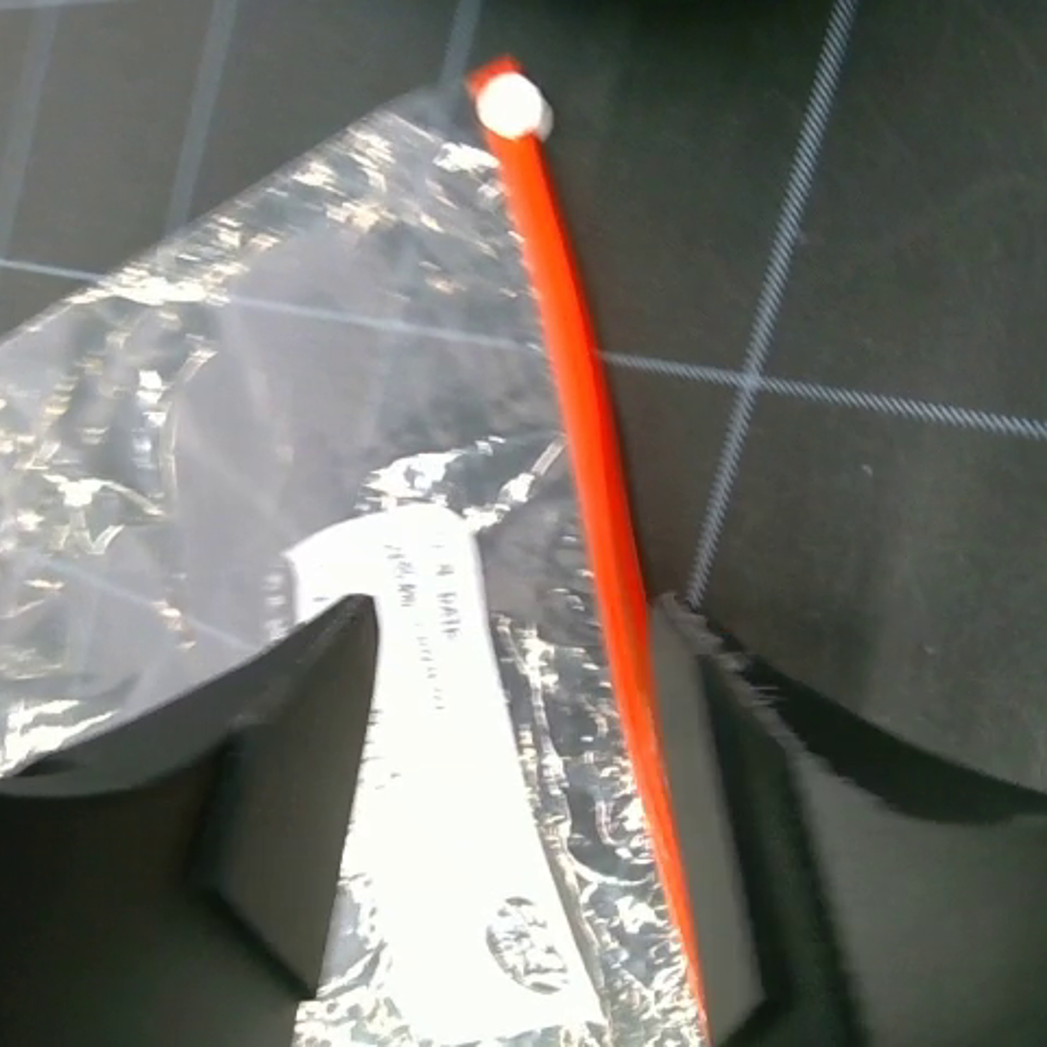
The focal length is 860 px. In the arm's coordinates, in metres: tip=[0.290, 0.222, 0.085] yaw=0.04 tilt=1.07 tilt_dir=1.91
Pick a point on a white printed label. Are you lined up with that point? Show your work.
White printed label: pixel (443, 838)
Spot straight below the gripper: (640, 626)
Error right in the picture ≈ -0.060 m
Error up in the picture ≈ -0.058 m
Picture right, in the arm's axes = (cos(yaw), sin(yaw)) = (cos(0.04), sin(0.04)) = (0.999, 0.040)
Picture up, in the arm's axes = (-sin(yaw), cos(yaw)) = (-0.040, 0.999)
Move = error right × picture right + error up × picture up = -0.060 × (0.999, 0.040) + (-0.058) × (-0.040, 0.999) = (-0.058, -0.060) m
Goal = tip + move = (0.290, 0.222) + (-0.058, -0.060) = (0.232, 0.162) m
Distance to move = √((-0.058)² + (-0.060)²) = 0.083 m
Lined up (within 0.02 m)? 0.083 ≥ 0.02, so no
